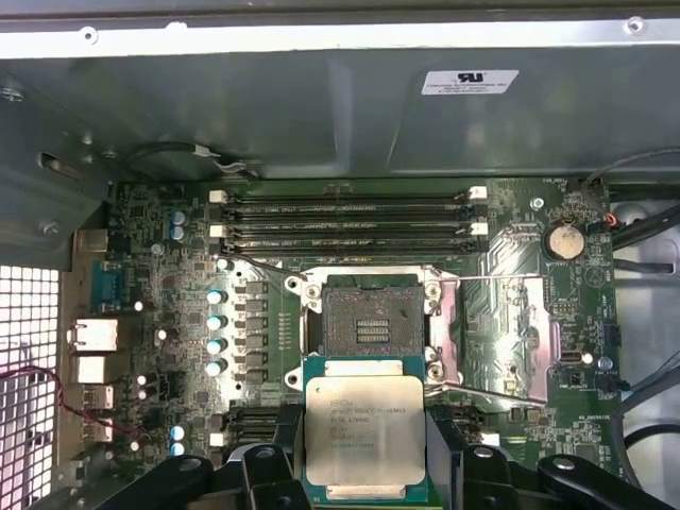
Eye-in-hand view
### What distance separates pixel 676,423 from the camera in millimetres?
250

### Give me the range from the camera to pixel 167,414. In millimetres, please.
245

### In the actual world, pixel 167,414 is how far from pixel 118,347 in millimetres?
51

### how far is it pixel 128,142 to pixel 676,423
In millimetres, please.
342

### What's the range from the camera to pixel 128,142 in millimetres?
195

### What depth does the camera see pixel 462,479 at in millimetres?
97

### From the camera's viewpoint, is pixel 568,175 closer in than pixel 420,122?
No

